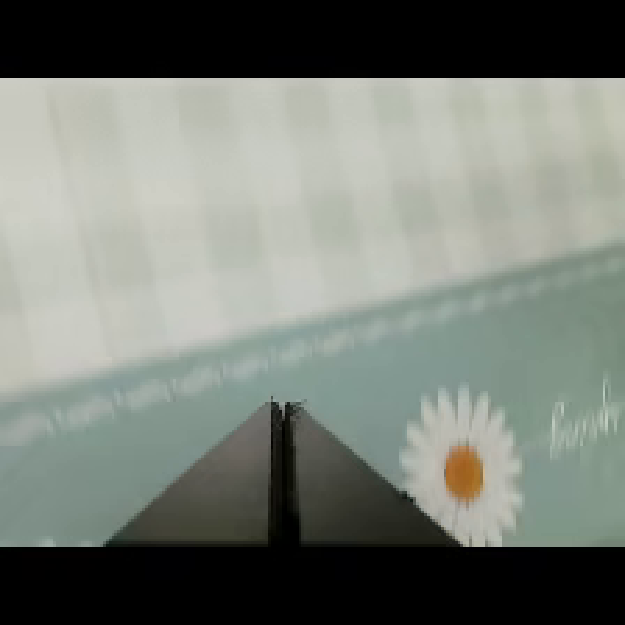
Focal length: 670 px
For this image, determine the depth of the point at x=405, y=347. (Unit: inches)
19.0 inches
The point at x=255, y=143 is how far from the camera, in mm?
439 millimetres
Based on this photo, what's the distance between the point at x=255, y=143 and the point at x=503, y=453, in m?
0.297 metres
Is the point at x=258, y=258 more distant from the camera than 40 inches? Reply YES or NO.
NO
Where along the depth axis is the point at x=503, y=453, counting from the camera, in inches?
20.3 inches
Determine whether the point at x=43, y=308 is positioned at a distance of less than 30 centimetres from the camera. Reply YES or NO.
NO
